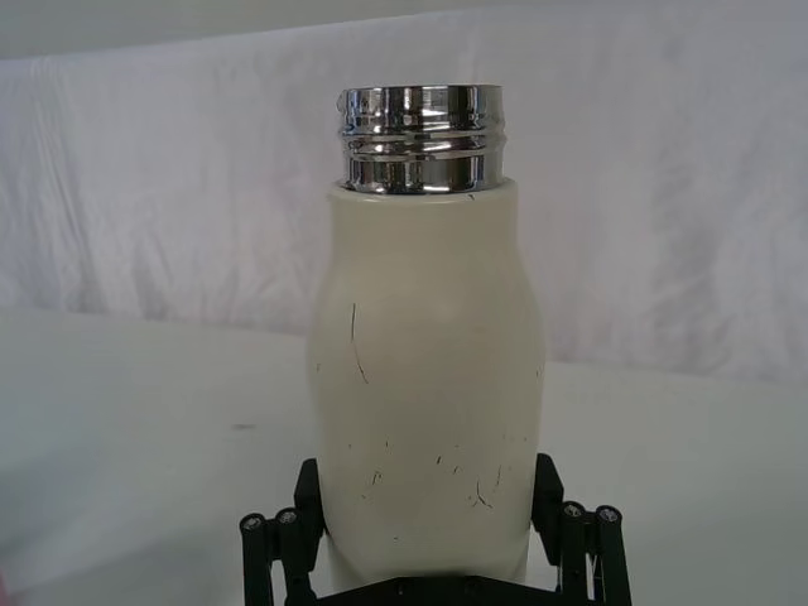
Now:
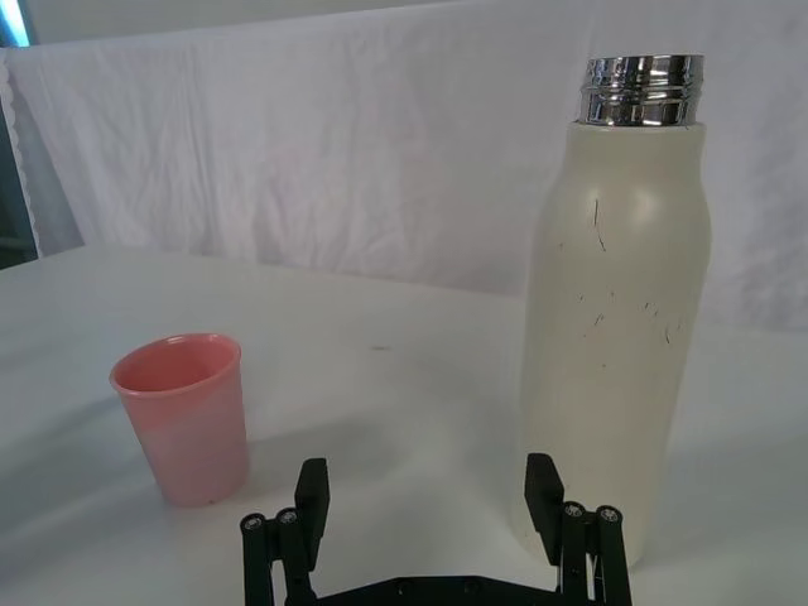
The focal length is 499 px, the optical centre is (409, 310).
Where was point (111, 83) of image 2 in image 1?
out of view
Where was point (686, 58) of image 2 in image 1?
[470, 90]
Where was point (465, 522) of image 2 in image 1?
out of view
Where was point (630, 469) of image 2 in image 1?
out of view
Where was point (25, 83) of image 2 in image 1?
out of view
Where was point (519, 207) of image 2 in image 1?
hidden
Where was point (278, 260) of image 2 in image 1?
[164, 311]
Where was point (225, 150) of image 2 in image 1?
[94, 191]
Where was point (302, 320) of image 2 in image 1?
[164, 391]
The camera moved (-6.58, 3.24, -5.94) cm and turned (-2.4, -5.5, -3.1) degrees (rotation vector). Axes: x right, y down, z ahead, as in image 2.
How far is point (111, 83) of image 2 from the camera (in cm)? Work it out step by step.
Same point in image 1: out of view, so can't triangulate
Depth by eye ≈ 76.8 cm
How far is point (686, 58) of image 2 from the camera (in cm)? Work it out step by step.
Same point in image 1: (470, 90)
Lens distortion: small
Corrected for the turn = (470, 90) rotated by (2.4, 5.5, 3.1) degrees = (534, 65)
Shift in x = 534 − 686 = -152 px
Pixels from centre = 534 − 409 = 125 px
Depth = (focal length × move right − pixels from centre × move ahead) / shift = (499 × (-6.58) − 125 × (-5.94)) / (-152) = (-3283.42 − (-742.5)) / (-152) = -2540.92 / (-152) = 16.7 cm
